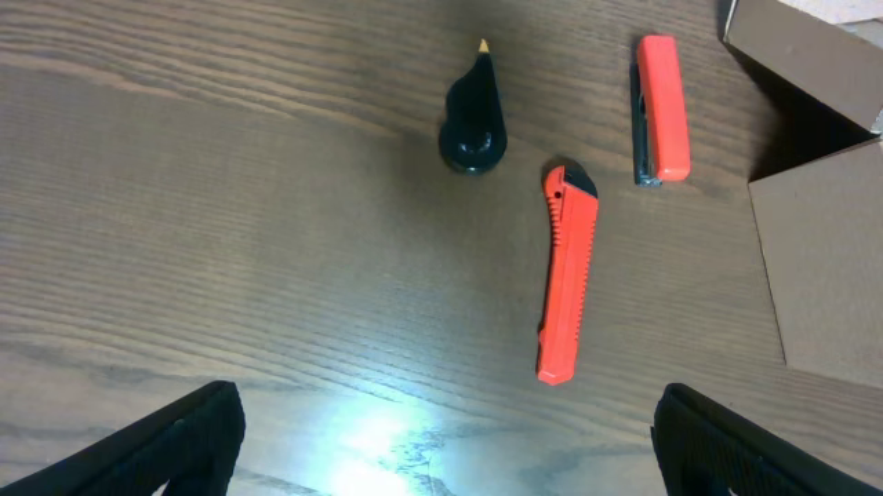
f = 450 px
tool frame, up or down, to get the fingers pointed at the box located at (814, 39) Up
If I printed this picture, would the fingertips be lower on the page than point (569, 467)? No
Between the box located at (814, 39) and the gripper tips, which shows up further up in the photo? The box located at (814, 39)
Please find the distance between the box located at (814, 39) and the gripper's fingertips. Approx. 31.1 centimetres
